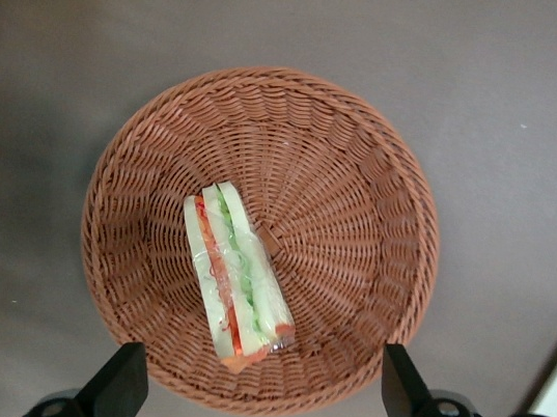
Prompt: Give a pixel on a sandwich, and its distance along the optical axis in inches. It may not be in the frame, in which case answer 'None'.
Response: (239, 278), 11.4 inches

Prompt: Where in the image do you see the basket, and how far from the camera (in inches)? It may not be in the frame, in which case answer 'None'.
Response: (378, 173), 13.1 inches

